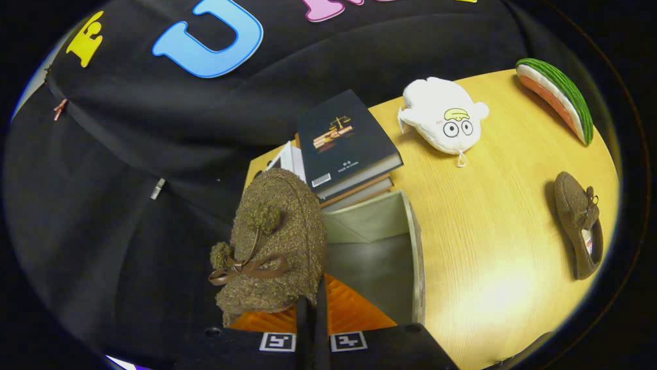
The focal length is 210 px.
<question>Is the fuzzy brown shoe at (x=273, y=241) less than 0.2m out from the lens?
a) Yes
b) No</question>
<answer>a</answer>
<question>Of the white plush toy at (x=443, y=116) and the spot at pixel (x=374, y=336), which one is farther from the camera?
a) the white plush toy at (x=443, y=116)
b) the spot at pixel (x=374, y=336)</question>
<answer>a</answer>
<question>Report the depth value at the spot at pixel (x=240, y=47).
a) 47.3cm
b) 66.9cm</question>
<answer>a</answer>
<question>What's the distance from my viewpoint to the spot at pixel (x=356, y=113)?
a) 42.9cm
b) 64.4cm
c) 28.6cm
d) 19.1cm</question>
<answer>a</answer>
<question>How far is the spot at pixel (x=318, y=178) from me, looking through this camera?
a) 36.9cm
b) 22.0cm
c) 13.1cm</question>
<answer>a</answer>
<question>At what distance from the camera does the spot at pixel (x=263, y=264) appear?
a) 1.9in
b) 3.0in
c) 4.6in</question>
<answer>c</answer>
